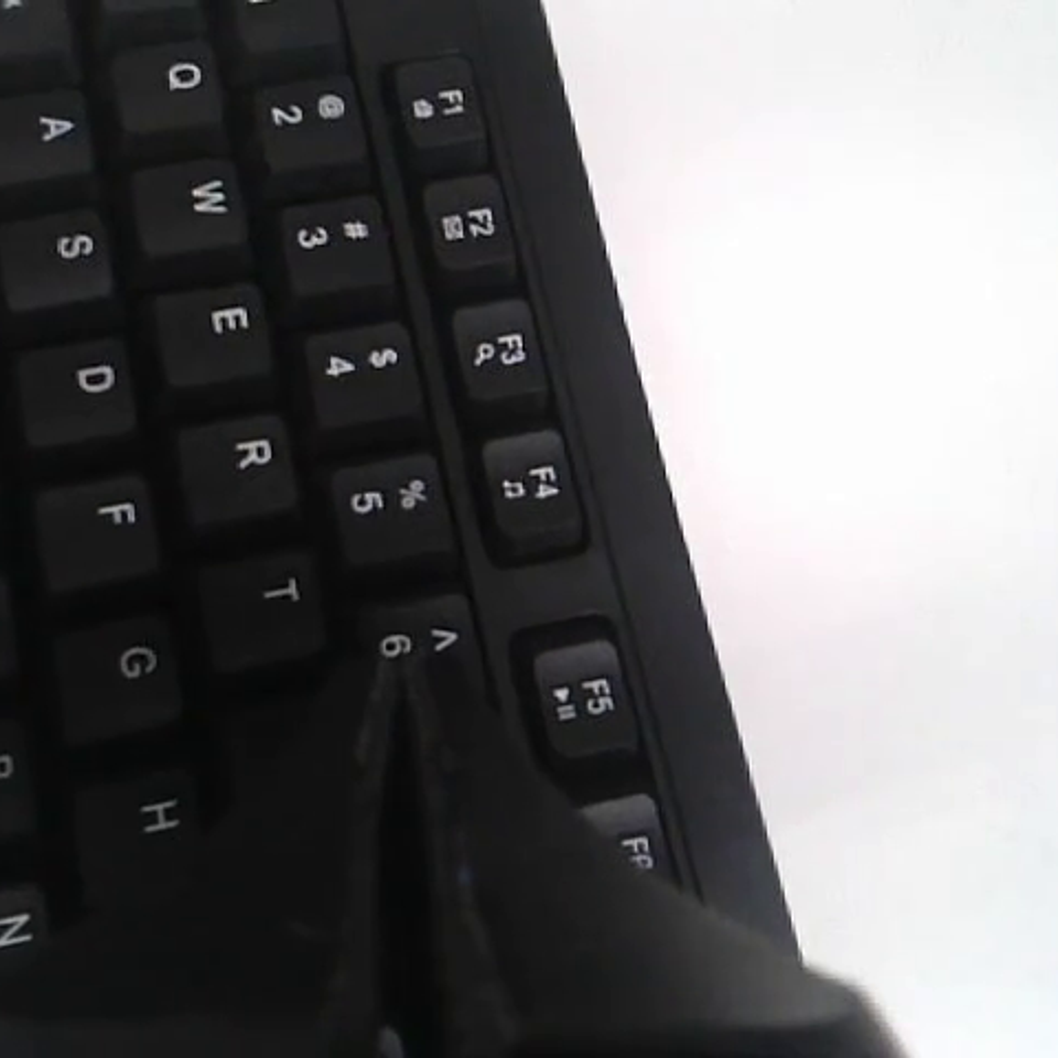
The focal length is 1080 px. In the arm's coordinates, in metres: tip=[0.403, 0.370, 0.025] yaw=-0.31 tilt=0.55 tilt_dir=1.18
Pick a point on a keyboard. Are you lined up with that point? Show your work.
Keyboard: at (78, 375)
Going straight down, the gripper lands at: (388, 779)
Offset right in the image ≈ -0.042 m
Offset up in the image ≈ 0.052 m
Image right, in the arm's axes = (cos(yaw), sin(yaw)) = (cos(-0.31), sin(-0.31)) = (0.952, -0.305)
Image up, in the arm's axes = (-sin(yaw), cos(yaw)) = (0.305, 0.952)
Move = offset right * image right + offset up * image up = -0.042 * (0.952, -0.305) + 0.052 * (0.305, 0.952) = (-0.024, 0.062) m
New position = tip + move = (0.403, 0.370) + (-0.024, 0.062) = (0.379, 0.432) m
Length of the move = sqrt((-0.024)^2 + 0.062^2) = 0.066 m
Lined up (within 0.02 m)? 0.066 >= 0.02, so no
